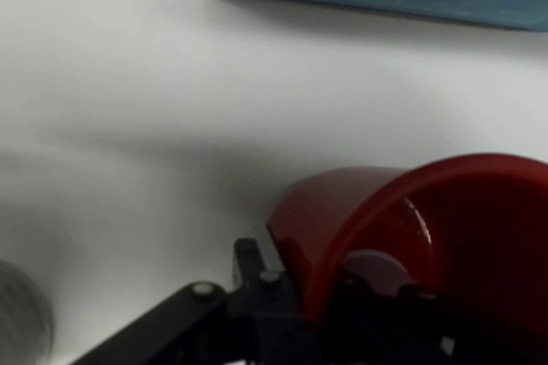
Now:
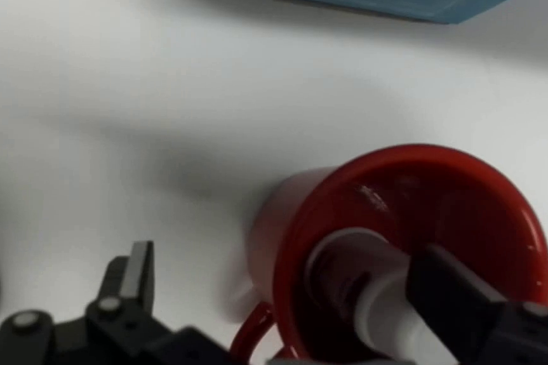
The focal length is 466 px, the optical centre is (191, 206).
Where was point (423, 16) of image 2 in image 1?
[522, 23]
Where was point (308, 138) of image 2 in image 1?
[388, 162]
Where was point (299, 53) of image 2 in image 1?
[377, 68]
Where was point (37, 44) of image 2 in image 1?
[92, 68]
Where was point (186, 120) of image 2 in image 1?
[252, 145]
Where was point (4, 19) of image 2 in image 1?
[57, 42]
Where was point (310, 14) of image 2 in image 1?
[388, 25]
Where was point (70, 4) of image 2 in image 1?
[127, 23]
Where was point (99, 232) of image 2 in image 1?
[158, 268]
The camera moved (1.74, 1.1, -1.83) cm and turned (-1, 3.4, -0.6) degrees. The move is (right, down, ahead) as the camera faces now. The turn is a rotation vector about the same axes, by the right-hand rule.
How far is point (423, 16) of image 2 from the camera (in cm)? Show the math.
Match in image 1: (522, 23)
Lens distortion: small
Corrected for the turn = (522, 23) rotated by (1, -3.4, 0.6) degrees = (486, 24)
Parallax in x = 486 − 423 = 63 px
Pixels from centre = 486 − 191 = 295 px
Depth = (focal length × move right − pixels from centre × move ahead) ÷ parallax = (466 × 1.74 − 295 × (-1.83)) ÷ 63 = (810.84 − (-539.85)) ÷ 63 = 1350.69 ÷ 63 = 21.4 cm
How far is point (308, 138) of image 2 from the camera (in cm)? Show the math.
Match in image 1: (388, 162)
Lens distortion: small
Corrected for the turn = (388, 162) rotated by (1, -3.4, 0.6) degrees = (357, 157)
Parallax in x = 357 − 308 = 49 px
Pixels from centre = 357 − 191 = 166 px
Depth = (focal length × move right − pixels from centre × move ahead) ÷ parallax = (466 × 1.74 − 166 × (-1.83)) ÷ 49 = (810.84 − (-303.78)) ÷ 49 = 1114.62 ÷ 49 = 22.7 cm
